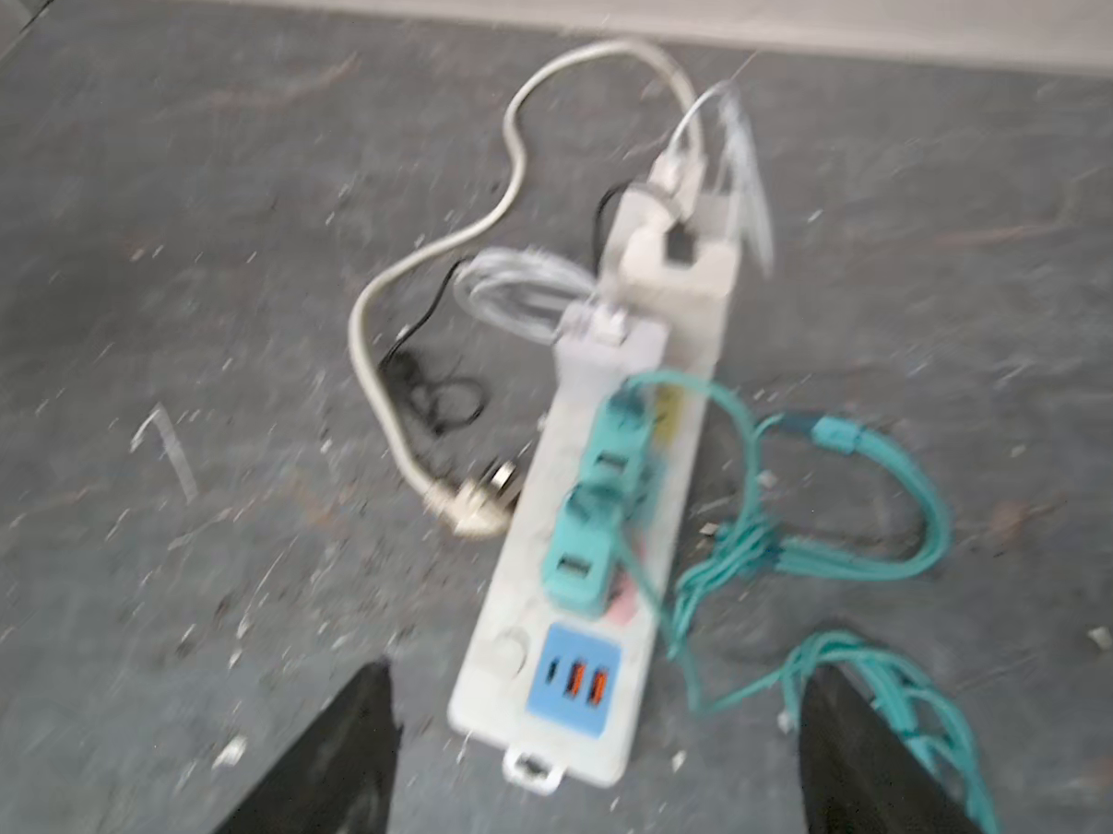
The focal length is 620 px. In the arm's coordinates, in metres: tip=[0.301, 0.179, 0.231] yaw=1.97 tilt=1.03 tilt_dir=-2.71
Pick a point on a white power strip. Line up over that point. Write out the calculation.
White power strip: at (489, 693)
Going straight down, the gripper lands at: (635, 736)
Error right in the picture ≈ -0.063 m
Error up in the picture ≈ 0.015 m
Picture right, in the arm's axes = (cos(yaw), sin(yaw)) = (cos(1.97), sin(1.97)) = (-0.389, 0.921)
Picture up, in the arm's axes = (-sin(yaw), cos(yaw)) = (-0.921, -0.389)
Move = error right × picture right + error up × picture up = -0.063 × (-0.389, 0.921) + 0.015 × (-0.921, -0.389) = (0.011, -0.064) m
New position = tip + move = (0.301, 0.179) + (0.011, -0.064) = (0.312, 0.115) m
Distance to move = √(0.011² + (-0.064)²) = 0.065 m
Lined up to begin with (within 0.02 m)? 0.065 ≥ 0.02, so no
